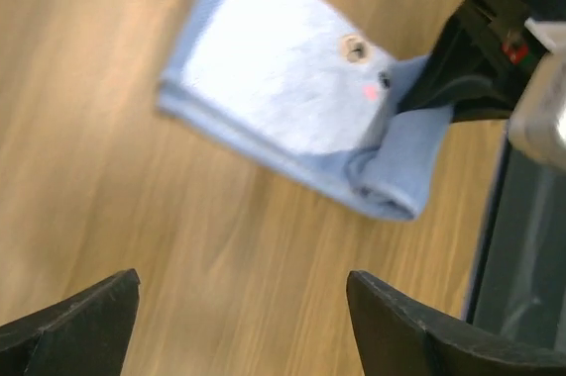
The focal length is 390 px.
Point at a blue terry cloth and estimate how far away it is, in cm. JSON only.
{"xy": [260, 75], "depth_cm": 27.3}
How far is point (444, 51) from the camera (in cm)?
26.0
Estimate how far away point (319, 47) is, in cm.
29.1
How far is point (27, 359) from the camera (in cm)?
7.8
